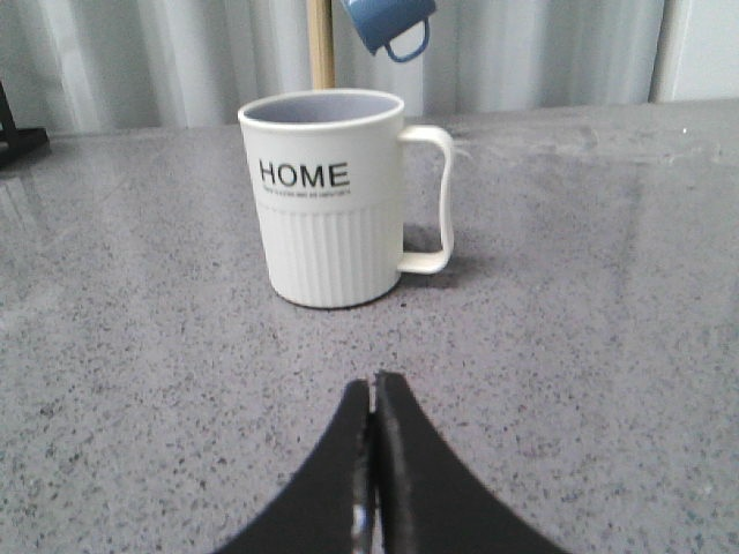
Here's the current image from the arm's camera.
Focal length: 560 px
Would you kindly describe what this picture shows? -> A white mug printed with the word "HOME" stands on a speckled grey surface, with a tilted blue mug and a wooden post behind it and dark gripper fingers in the foreground.
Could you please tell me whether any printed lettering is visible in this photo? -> Yes, there is.
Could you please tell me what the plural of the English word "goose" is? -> The plural of "goose" is "geese".
Please tell me the depth of the cup at column 335, row 196 as seen from the camera. Measure in centimeters. -> 25.5
Distance of the spot at column 357, row 499 from the lens, in centimeters? -> 7.3
Camera distance of the spot at column 350, row 326, in centimeters? -> 27.7
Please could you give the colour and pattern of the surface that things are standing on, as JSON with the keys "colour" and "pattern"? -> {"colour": "grey", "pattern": "speckled"}
